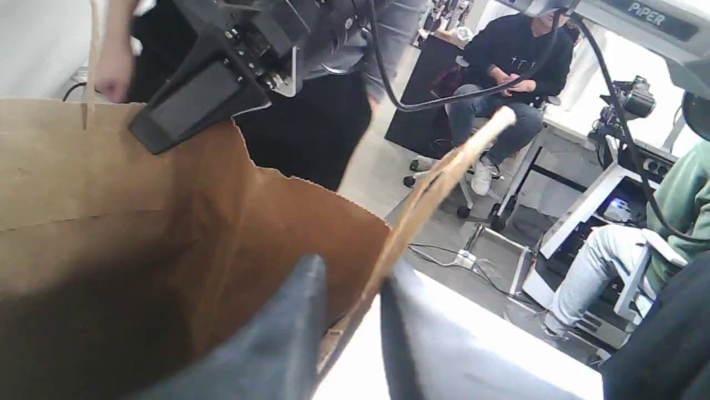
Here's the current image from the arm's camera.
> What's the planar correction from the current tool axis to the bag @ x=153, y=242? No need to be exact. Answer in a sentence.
In the end effector's frame, pointing the fingers straight at the bag @ x=153, y=242 calls for a shift of 4 in left and 3 in down.
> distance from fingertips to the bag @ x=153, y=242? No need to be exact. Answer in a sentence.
The Euclidean distance from the gripper fingertips to the bag @ x=153, y=242 is 8 in.
